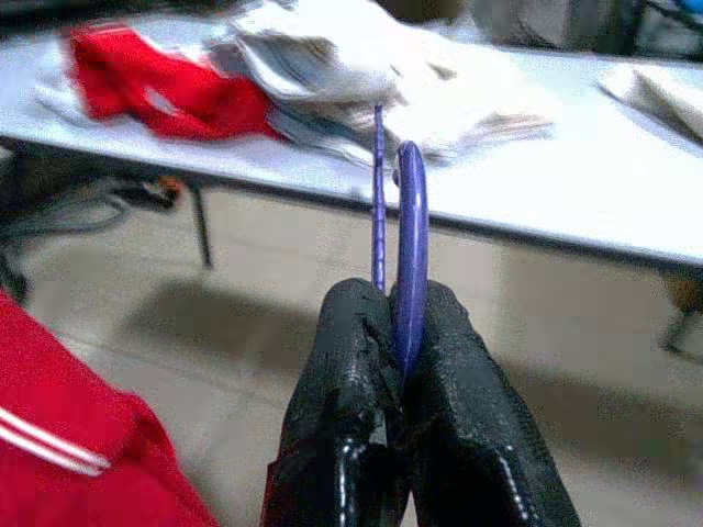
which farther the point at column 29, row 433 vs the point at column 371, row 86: The point at column 371, row 86
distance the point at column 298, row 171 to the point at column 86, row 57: 256 mm
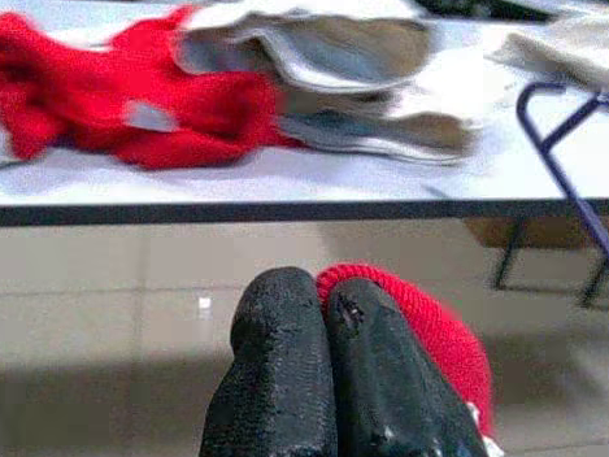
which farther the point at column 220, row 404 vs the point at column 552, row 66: The point at column 552, row 66
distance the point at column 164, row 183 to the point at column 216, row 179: 34 mm
